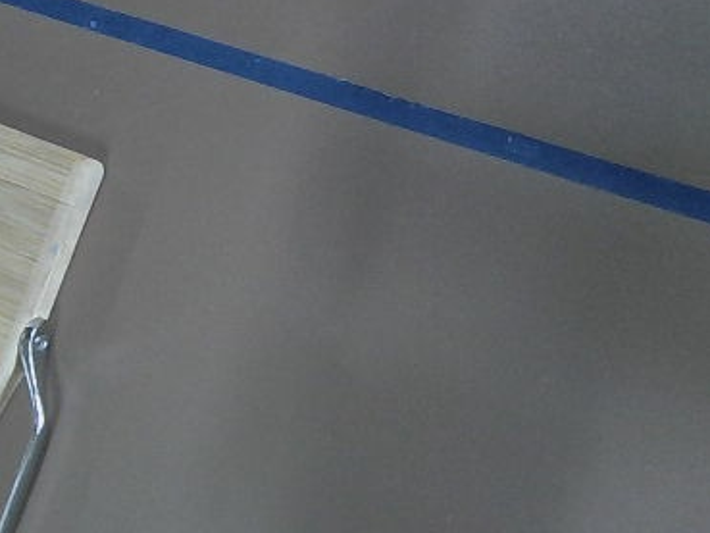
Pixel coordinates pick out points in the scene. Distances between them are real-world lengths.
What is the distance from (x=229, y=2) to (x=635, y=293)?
17.5 cm

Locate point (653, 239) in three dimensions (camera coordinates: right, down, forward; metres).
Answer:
(0.098, -0.009, 0.298)

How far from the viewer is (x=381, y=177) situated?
311 mm

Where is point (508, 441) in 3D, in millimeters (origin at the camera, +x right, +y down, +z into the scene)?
(51, 57, 303)

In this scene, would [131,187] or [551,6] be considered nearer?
[551,6]

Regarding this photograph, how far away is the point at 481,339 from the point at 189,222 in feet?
0.366

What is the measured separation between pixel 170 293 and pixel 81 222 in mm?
43

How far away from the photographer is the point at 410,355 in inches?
12.14

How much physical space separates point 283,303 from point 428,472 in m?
0.075

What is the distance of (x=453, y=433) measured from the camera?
1.003 feet

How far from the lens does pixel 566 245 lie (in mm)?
301

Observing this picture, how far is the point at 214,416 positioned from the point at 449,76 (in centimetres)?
14.5

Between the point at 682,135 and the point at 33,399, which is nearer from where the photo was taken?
the point at 682,135

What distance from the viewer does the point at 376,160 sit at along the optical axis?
31.1cm

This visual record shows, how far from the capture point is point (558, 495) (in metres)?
0.300

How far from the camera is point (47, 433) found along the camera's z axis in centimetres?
32.6

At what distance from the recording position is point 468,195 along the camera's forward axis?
0.306 m

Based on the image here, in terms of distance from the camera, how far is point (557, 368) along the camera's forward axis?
0.988ft

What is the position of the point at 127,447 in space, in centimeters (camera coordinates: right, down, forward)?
(-8.2, 6.5, 32.2)

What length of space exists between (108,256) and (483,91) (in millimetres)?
148
